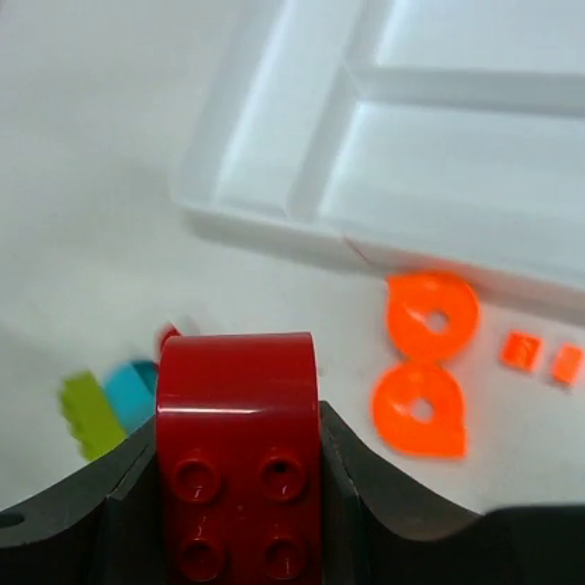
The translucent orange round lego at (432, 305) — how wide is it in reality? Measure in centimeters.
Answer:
4.6 centimeters
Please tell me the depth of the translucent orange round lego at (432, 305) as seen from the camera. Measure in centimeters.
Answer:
29.0 centimeters
